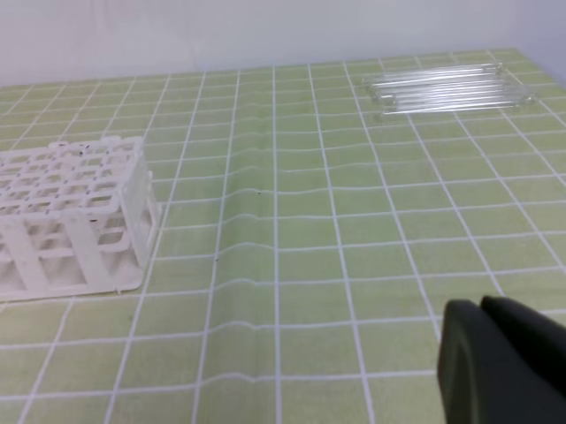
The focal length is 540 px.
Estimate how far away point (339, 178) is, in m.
0.48
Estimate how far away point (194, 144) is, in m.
0.56
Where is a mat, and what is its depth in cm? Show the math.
Pixel: (442, 88)
Opposite edges: (371, 96), (521, 82)
Apparent size = sqrt((521 - 371)^2 + (96 - 82)^2) = 151 px
Real size ≈ 17.3 cm
Depth = focal length * real size / apparent size = 540 * 17.3 / 151 = 61.9 cm
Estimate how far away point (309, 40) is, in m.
0.74
